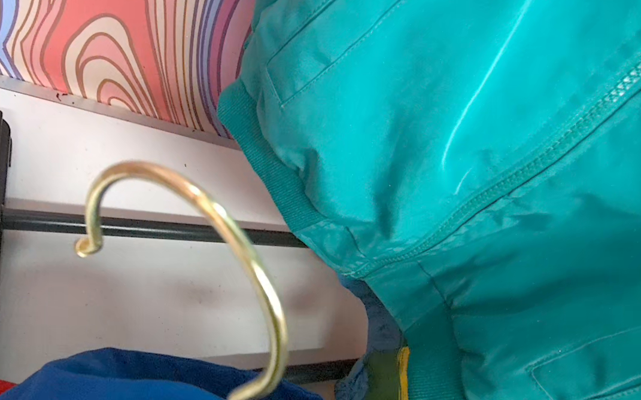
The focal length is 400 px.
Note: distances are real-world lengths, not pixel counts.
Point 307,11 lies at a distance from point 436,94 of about 2.9 in.
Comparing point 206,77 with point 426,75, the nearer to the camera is point 426,75.
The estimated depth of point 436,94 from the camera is 8.7 in.
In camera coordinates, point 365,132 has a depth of 9.2 in.
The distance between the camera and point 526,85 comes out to 9.3 in.
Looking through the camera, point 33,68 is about 17.2 in away.
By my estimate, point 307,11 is 7.6 in from the camera.
